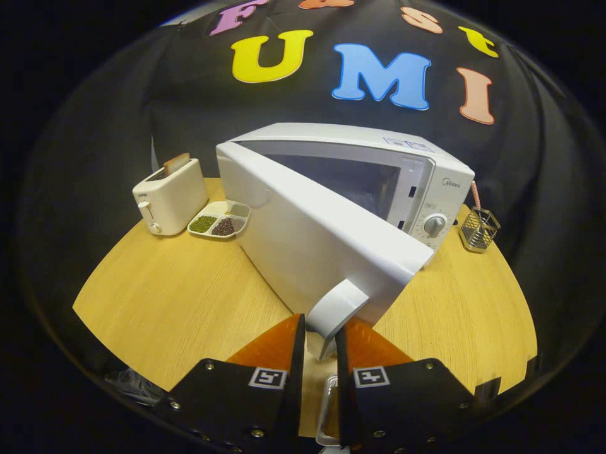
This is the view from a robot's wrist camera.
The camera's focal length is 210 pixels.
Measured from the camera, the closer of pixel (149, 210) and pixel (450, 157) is pixel (450, 157).
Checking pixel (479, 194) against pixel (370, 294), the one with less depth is pixel (370, 294).
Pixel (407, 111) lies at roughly 53 cm from the camera.
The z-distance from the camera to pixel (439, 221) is 28 cm.
